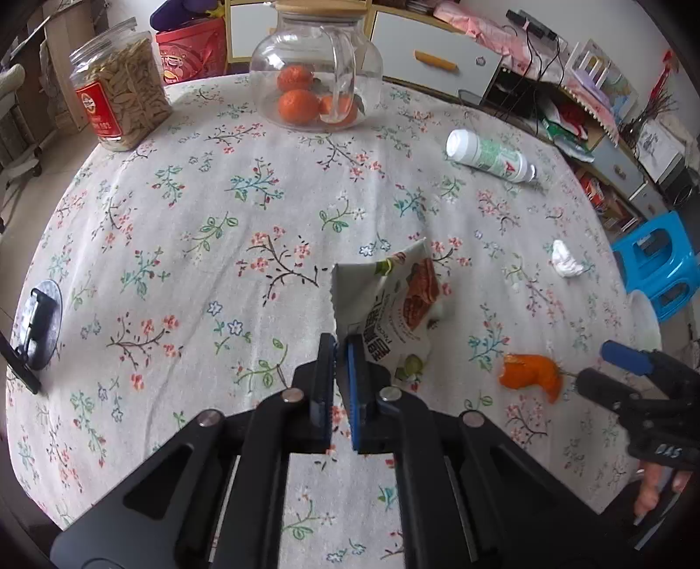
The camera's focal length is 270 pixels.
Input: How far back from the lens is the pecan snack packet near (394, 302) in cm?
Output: 13.9 cm
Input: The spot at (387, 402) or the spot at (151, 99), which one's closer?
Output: the spot at (387, 402)
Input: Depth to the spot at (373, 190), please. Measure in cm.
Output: 20.7 cm
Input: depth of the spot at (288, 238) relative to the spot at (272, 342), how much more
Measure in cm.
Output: 3.1 cm
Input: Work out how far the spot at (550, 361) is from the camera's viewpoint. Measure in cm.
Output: 15.0 cm
